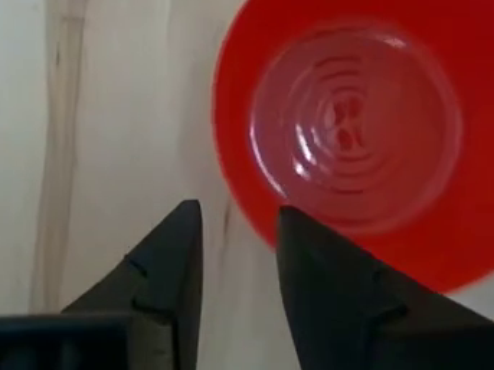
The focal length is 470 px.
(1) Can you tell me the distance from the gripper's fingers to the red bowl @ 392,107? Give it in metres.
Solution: About 0.111 metres.
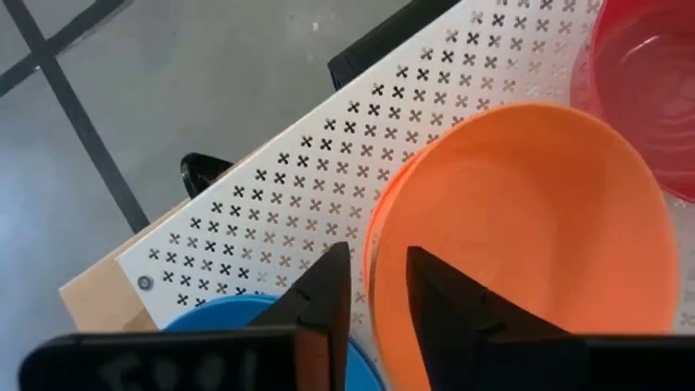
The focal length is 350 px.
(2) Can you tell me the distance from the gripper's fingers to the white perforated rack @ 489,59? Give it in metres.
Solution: About 0.136 metres.
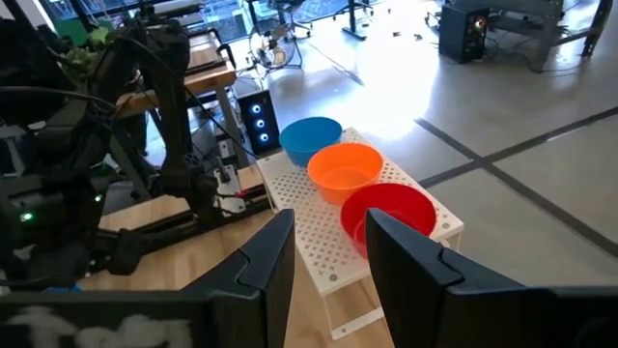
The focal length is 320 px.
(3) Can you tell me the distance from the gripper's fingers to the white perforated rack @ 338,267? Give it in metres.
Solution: About 0.313 metres.
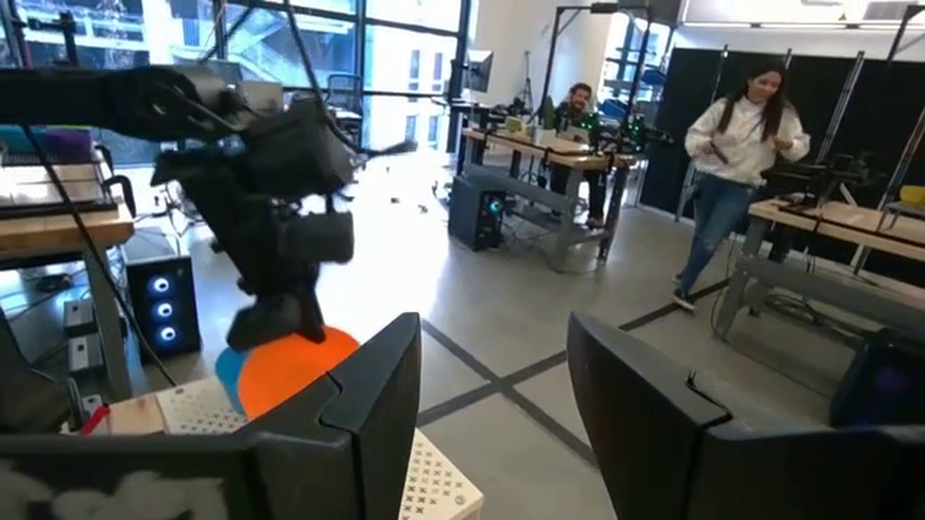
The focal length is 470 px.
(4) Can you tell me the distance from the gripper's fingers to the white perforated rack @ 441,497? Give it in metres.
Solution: About 0.402 metres.
